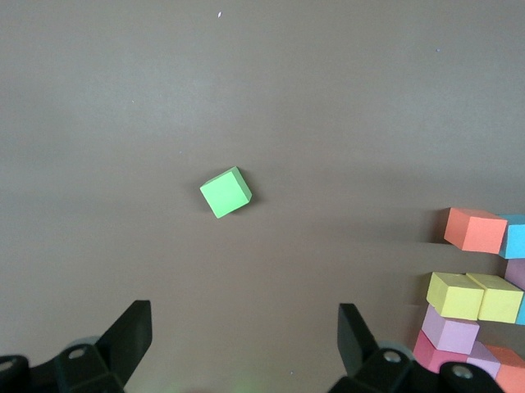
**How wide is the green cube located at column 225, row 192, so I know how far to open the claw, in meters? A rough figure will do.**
approx. 0.07m

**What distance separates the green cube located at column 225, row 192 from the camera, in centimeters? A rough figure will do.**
approx. 52cm

